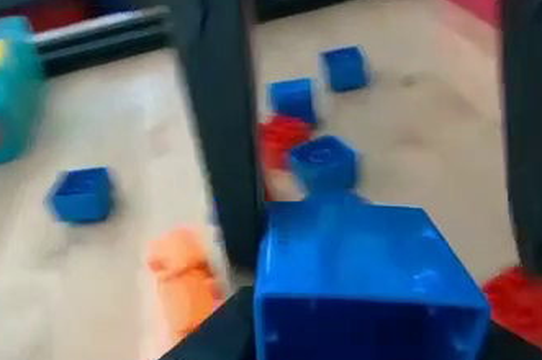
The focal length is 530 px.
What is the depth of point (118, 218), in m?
0.343
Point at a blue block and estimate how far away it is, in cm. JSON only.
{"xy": [369, 300], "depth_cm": 7.2}
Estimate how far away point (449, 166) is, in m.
0.322
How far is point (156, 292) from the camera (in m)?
0.283
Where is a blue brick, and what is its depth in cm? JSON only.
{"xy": [82, 193], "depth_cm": 33.0}
